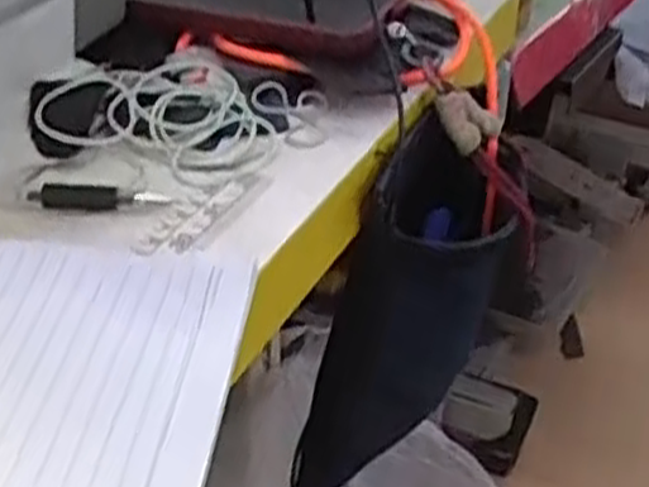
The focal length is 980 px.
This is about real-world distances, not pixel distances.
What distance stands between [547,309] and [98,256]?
103.7 cm

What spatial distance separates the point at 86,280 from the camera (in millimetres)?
367

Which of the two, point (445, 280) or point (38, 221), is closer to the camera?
point (38, 221)

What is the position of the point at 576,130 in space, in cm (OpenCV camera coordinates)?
(38.8, -17.4, 149.5)

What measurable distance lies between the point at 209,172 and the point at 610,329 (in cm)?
110.6

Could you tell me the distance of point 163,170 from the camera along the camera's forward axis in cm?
42.7

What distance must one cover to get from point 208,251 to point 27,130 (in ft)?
0.400

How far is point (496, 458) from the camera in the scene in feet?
3.859

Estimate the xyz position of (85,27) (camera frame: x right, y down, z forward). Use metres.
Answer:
(-0.119, -0.108, 0.498)

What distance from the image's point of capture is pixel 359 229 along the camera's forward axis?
0.462 metres

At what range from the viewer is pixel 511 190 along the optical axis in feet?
1.592

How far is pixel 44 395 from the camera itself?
32.3 centimetres

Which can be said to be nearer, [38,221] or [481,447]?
[38,221]

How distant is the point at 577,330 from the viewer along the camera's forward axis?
1388mm

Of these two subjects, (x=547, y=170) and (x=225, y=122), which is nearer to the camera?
(x=225, y=122)

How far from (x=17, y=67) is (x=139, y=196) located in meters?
0.122

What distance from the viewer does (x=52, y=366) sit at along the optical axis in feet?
1.099

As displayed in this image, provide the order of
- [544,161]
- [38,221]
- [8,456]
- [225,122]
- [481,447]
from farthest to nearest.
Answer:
[544,161], [481,447], [225,122], [38,221], [8,456]

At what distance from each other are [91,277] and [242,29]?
0.641 ft

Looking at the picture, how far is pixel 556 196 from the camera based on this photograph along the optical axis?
147.9cm

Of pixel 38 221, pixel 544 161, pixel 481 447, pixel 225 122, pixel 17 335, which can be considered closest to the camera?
pixel 17 335

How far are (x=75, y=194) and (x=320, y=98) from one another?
12.9 centimetres

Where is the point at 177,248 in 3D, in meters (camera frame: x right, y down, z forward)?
(-0.057, 0.002, 0.388)
